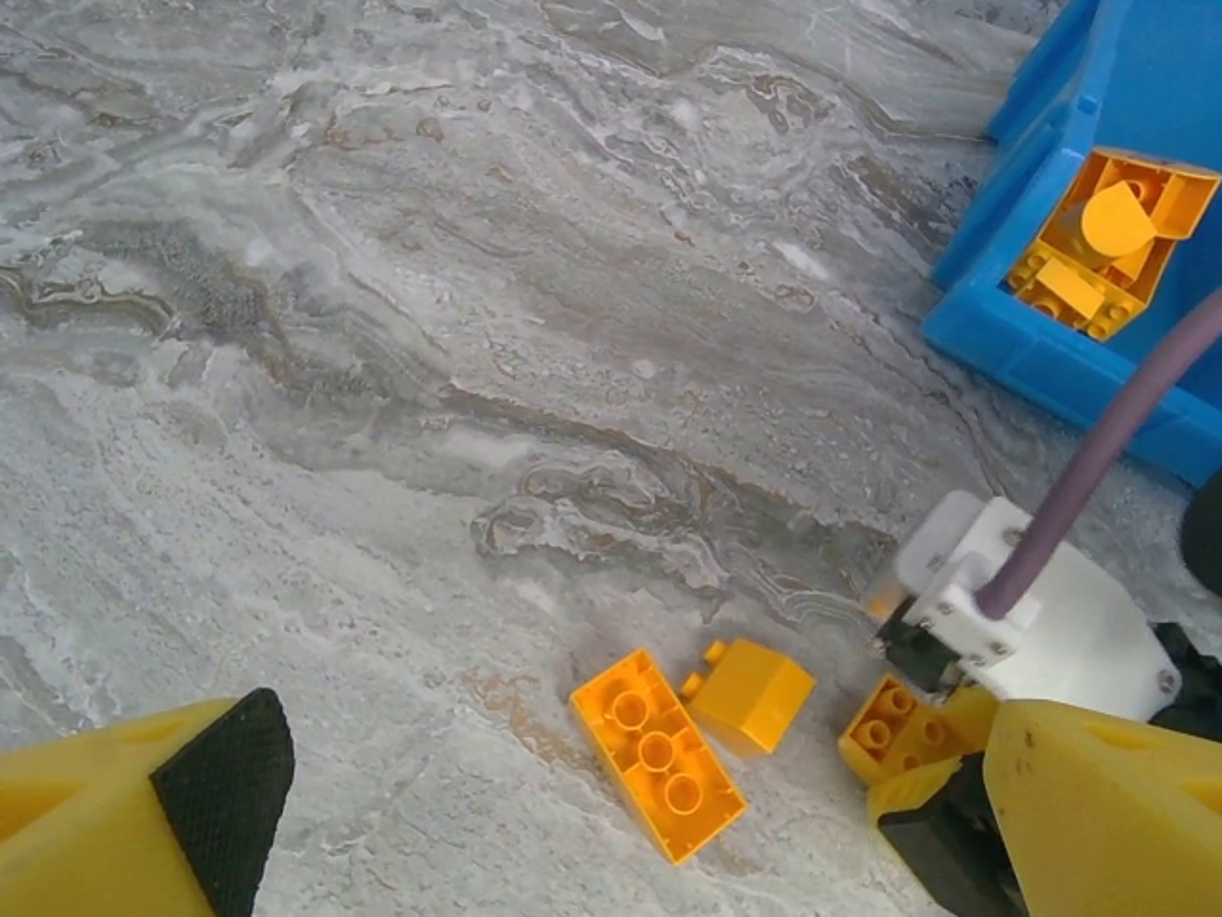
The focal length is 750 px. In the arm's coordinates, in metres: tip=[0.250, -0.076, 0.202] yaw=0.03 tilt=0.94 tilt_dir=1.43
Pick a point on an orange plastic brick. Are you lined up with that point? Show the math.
Orange plastic brick: pixel (669, 774)
Where the gripper would land, going straight down: (511, 804)
Gap right in the picture ≈ 0.051 m
Gap up in the picture ≈ 0.008 m
Picture right, in the arm's axes = (cos(yaw), sin(yaw)) = (cos(0.03), sin(0.03)) = (1.000, 0.030)
Picture up, in the arm's axes = (-sin(yaw), cos(yaw)) = (-0.030, 1.000)
Move = gap right * picture right + gap up * picture up = 0.051 * (1.000, 0.030) + 0.008 * (-0.030, 1.000) = (0.051, 0.010) m
Goal = tip + move = (0.250, -0.076) + (0.051, 0.010) = (0.301, -0.066) m
Distance to move = sqrt(0.051^2 + 0.010^2) = 0.052 m
Lined up (within 0.02 m)? 0.052 >= 0.02, so no
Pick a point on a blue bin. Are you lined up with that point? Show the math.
Blue bin: pixel (1079, 104)
Where the gripper would land, going straight down: (511, 804)
Gap right in the picture ≈ 0.209 m
Gap up in the picture ≈ 0.262 m
Picture right, in the arm's axes = (cos(yaw), sin(yaw)) = (cos(0.03), sin(0.03)) = (1.000, 0.030)
Picture up, in the arm's axes = (-sin(yaw), cos(yaw)) = (-0.030, 1.000)
Move = gap right * picture right + gap up * picture up = 0.209 * (1.000, 0.030) + 0.262 * (-0.030, 1.000) = (0.201, 0.268) m
Goal = tip + move = (0.250, -0.076) + (0.201, 0.268) = (0.451, 0.192) m
Distance to move = sqrt(0.201^2 + 0.268^2) = 0.335 m
Lined up (within 0.02 m)? 0.335 >= 0.02, so no
